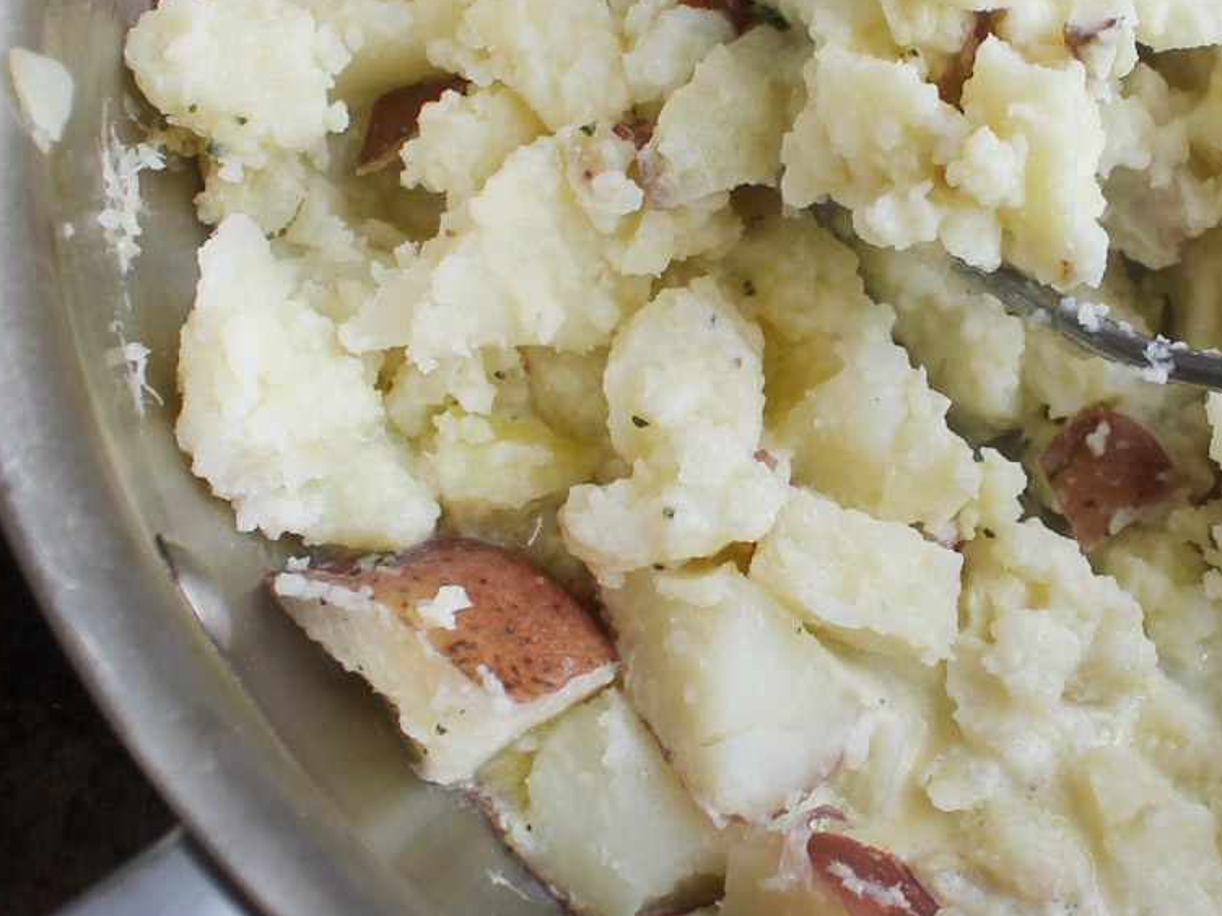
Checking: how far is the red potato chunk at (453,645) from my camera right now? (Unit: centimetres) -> 32.6
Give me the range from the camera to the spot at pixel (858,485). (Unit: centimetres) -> 34.7
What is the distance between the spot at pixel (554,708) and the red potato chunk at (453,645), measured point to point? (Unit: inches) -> 0.7
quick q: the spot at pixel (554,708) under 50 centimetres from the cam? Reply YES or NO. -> YES
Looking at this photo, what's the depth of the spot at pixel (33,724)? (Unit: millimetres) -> 384
